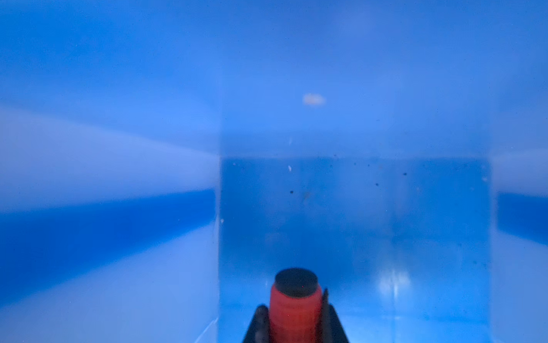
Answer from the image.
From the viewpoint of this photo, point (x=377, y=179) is 0.115 meters away.
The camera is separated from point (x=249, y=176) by 0.126 meters.
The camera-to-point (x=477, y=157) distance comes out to 0.105 meters.
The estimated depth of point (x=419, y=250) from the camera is 0.112 meters.
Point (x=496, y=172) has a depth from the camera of 0.104 meters.
